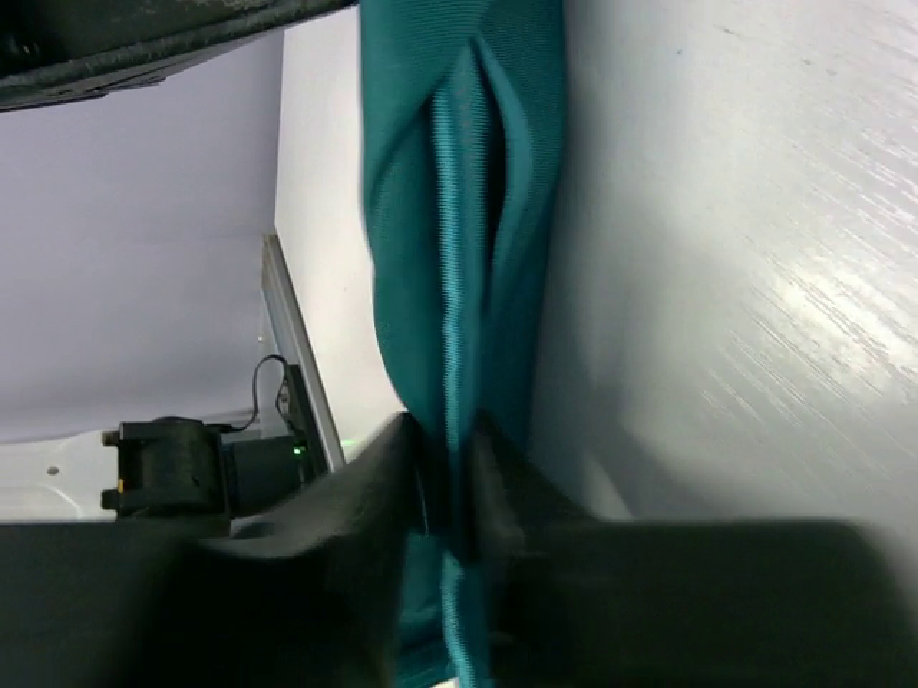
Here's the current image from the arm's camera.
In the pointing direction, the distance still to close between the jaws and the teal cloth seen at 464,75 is 40 millimeters.
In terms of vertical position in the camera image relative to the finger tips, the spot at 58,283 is further up.
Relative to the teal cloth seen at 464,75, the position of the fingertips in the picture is lower.
